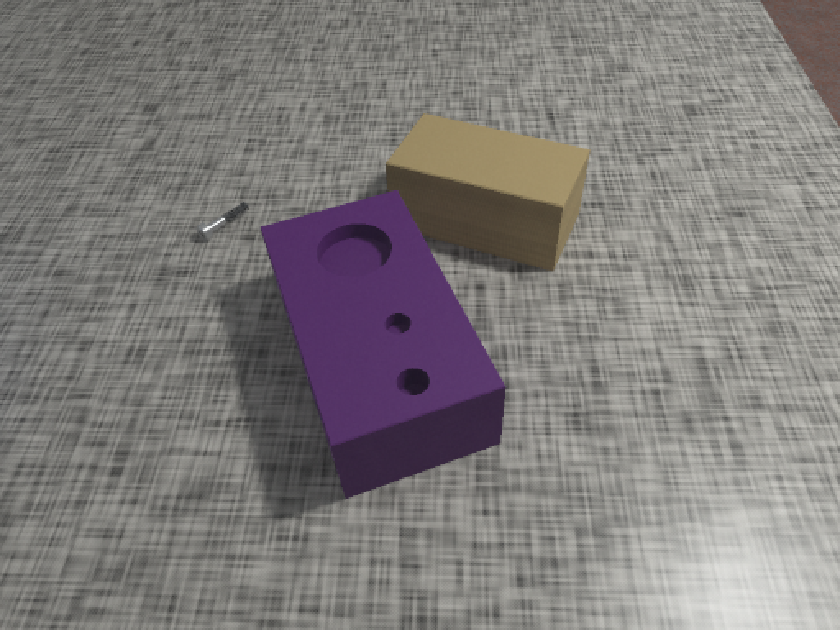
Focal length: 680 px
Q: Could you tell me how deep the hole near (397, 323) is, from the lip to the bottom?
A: 0.7 centimetres.
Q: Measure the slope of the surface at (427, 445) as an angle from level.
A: 90 degrees.
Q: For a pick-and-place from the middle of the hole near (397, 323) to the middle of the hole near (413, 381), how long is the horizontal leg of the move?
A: 2.8 centimetres.
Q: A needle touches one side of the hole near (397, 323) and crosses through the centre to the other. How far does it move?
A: 1.0 centimetres.
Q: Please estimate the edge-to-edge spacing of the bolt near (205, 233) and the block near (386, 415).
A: 5.3 centimetres.
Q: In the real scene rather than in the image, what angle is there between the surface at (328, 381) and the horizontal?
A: 0 degrees.
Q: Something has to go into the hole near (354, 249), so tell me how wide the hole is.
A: 3.3 centimetres.
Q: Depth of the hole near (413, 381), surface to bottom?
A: 1.1 centimetres.
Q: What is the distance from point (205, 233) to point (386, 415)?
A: 17.4 centimetres.
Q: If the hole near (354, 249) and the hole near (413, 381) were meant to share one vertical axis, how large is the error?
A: 7.5 centimetres.
